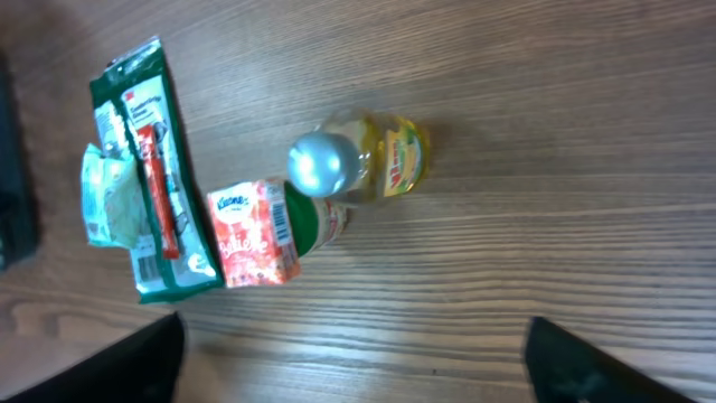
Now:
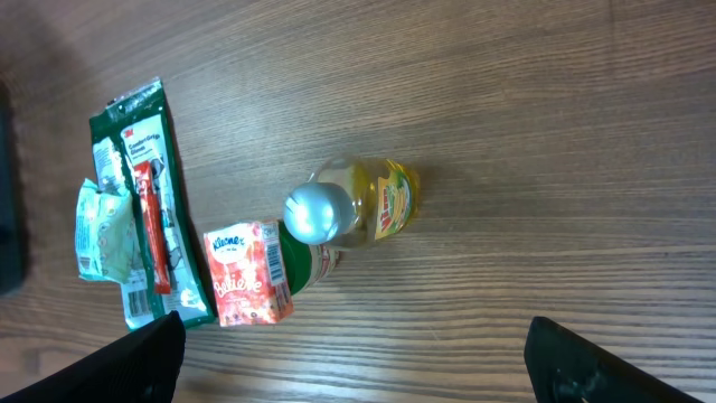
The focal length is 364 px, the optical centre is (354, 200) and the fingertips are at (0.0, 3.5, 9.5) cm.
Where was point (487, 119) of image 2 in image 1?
[504, 71]
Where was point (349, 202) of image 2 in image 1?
[357, 155]
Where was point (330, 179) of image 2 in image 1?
[337, 130]
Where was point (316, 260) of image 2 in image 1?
[323, 221]
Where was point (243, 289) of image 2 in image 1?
[248, 249]
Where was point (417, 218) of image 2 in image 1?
[428, 179]
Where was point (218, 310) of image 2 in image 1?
[225, 271]
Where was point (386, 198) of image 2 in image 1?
[396, 153]
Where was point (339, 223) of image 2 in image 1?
[346, 175]
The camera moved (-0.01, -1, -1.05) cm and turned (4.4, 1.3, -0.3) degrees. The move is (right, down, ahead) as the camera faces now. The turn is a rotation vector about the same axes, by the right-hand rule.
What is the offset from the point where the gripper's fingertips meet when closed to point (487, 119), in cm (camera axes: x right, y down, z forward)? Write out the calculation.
In image 1: (504, 71)
Lens distortion: small
Corrected for the turn = (504, 71) rotated by (-4.4, -1.3, 0.3) degrees = (492, 103)
Parallax in y = 103 - 119 = -16 px
Pixels from centre = 103 - 200 = -97 px
Depth = (focal length · move down - pixels from centre · move ahead) / parallax = (364 · (-1) - (-97) · (-1.05)) / (-16) = (-364 - 101.85) / (-16) = -465.85 / (-16) = 29.1 cm
Right of the camera = (x - centre x) · depth / focal length = (487 - 354) · 29.1 / 364 = 10.6 cm
Down from the camera = (y - centre y) · depth / focal length = (119 - 200) · 29.1 / 364 = -6.5 cm
Offset = (right, down, depth) - fingertips = (10.6, -6.5, 29.1) - (0.0, 3.5, 9.5) = (10.6, -10.0, 19.6) cm
If I closed now, would that point be between the fingertips? no
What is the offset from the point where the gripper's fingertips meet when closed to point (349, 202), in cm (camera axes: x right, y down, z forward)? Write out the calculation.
In image 1: (357, 155)
Lens distortion: small
Corrected for the turn = (357, 155) rotated by (-4.4, -1.3, 0.3) degrees = (349, 183)
Parallax in y = 183 - 202 = -19 px
Pixels from centre = 183 - 200 = -17 px
Depth = (focal length · move down - pixels from centre · move ahead) / parallax = (364 · (-1) - (-17) · (-1.05)) / (-19) = (-364 - 17.85) / (-19) = -381.85 / (-19) = 20.1 cm
Right of the camera = (x - centre x) · depth / focal length = (349 - 354) · 20.1 / 364 = -0.3 cm
Down from the camera = (y - centre y) · depth / focal length = (202 - 200) · 20.1 / 364 = 0.1 cm
Offset = (right, down, depth) - fingertips = (-0.3, 0.1, 20.1) - (0.0, 3.5, 9.5) = (-0.3, -3.4, 10.6) cm
If I closed now, would that point be between the fingertips? no
